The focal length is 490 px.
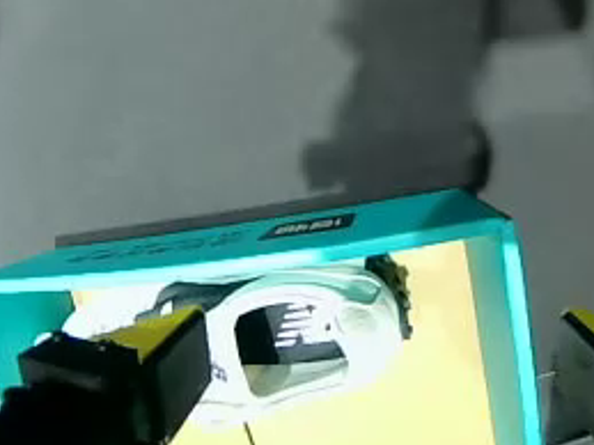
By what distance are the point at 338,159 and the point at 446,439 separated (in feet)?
0.849

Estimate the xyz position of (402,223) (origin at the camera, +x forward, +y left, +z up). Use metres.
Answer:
(0.253, -0.055, -0.001)

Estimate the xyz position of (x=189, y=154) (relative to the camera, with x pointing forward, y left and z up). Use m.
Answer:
(0.386, 0.089, 0.052)

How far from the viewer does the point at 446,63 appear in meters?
0.337

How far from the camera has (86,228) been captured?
417 mm

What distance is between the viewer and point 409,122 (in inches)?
13.78

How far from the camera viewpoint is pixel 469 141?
0.344 meters

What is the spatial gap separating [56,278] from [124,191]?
0.147 meters

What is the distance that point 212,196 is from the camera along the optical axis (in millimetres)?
388

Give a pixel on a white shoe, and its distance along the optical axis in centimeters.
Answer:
(292,340), 33.8 centimeters

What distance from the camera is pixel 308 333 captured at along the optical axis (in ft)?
1.100

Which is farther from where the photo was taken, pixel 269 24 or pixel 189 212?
pixel 189 212

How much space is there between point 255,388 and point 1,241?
1.065ft

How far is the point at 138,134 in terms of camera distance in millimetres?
392

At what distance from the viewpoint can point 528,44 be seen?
322 millimetres

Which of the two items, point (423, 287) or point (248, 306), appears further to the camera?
point (423, 287)

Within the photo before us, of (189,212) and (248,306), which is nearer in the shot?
(248,306)

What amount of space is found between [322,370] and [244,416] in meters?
0.062
